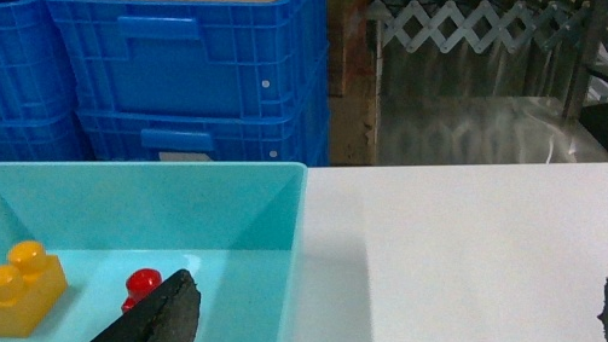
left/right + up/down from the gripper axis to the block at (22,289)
Left by 27.8 cm; down by 21.3 cm.
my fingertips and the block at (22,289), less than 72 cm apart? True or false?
True.
